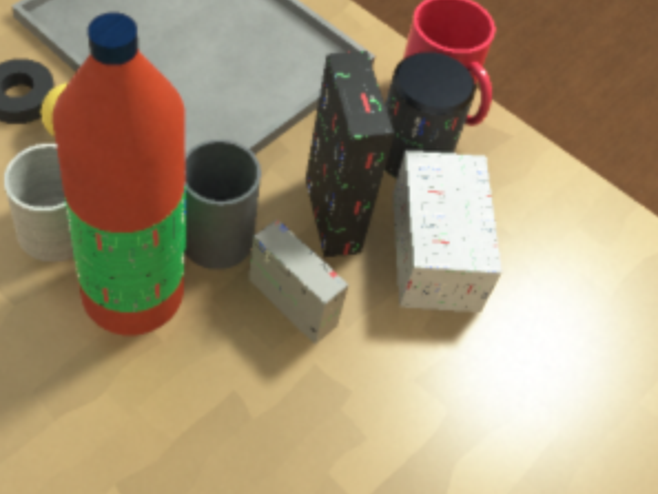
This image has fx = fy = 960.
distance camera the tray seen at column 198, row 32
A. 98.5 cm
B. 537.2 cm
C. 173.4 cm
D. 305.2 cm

A

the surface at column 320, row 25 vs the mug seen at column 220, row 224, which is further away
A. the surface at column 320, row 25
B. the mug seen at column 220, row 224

A

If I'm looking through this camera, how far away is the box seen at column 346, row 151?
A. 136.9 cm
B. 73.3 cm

B

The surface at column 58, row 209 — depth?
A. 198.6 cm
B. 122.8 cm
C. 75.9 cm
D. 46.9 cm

C

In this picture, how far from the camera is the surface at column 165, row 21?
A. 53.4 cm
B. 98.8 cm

B

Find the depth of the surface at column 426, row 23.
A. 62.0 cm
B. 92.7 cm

B

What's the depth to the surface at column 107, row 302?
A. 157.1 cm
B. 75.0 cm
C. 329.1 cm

B

